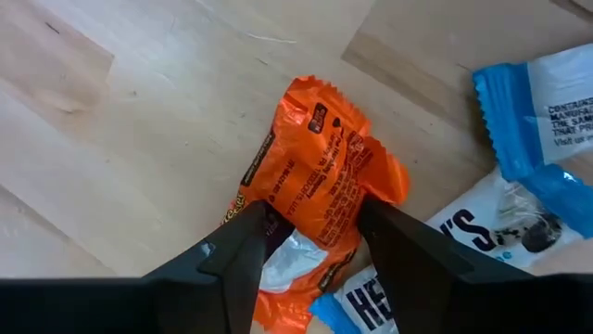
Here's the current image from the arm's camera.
the orange candy located at (x=315, y=189) fingertip range	2 cm
